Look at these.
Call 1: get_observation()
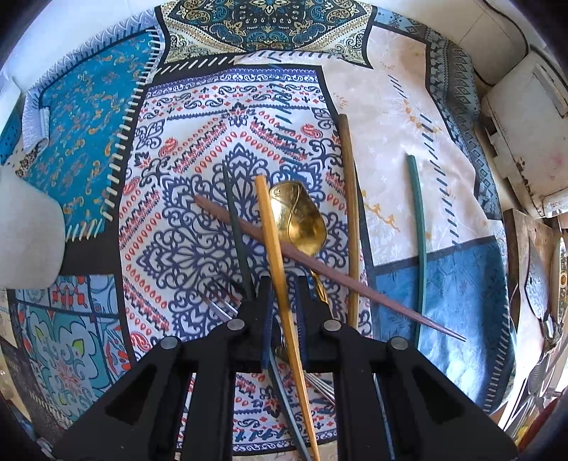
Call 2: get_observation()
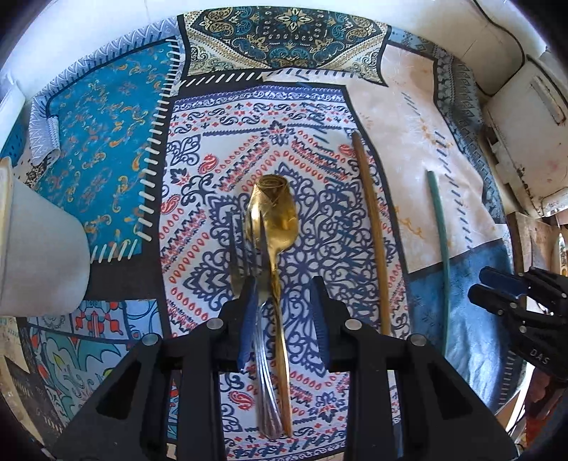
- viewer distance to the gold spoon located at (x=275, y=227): 0.126 meters
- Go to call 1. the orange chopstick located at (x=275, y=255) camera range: 0.112 meters
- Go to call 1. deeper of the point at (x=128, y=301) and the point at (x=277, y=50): the point at (x=277, y=50)
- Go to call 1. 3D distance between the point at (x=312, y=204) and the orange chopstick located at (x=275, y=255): 0.040 meters
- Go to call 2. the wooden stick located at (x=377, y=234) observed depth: 0.148 meters
